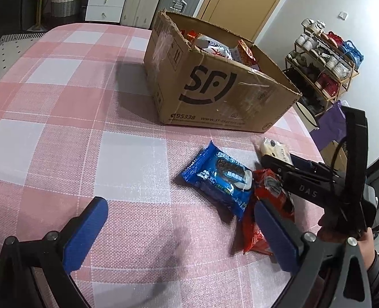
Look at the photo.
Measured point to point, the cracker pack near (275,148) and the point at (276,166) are 56 millimeters apart.
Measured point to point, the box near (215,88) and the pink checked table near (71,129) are 164 millimeters apart.
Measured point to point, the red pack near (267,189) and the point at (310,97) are 1669 millimeters apart.
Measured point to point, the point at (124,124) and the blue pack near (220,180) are 123 millimeters apart.
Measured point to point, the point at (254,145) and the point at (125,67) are 247 millimeters apart.
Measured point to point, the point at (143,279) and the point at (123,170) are 104 millimeters apart.
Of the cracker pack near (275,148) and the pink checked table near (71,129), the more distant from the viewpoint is the cracker pack.
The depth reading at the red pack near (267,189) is 169 millimeters.
